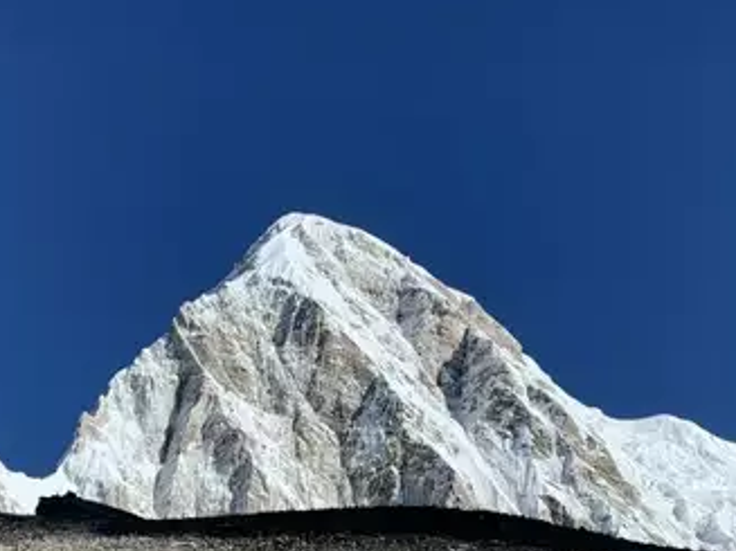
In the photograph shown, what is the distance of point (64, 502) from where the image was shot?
6111cm

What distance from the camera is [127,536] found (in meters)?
46.5

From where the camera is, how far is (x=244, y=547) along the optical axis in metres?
44.5

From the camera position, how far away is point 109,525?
173 feet

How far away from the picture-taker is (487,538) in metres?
51.1

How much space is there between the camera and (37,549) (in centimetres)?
4078

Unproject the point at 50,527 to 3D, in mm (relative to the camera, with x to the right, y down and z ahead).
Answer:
(-12925, 10290, 49825)

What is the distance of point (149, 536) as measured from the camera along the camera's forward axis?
46735 millimetres

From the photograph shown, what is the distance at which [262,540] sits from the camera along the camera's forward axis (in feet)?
153

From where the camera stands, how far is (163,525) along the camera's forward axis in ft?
175
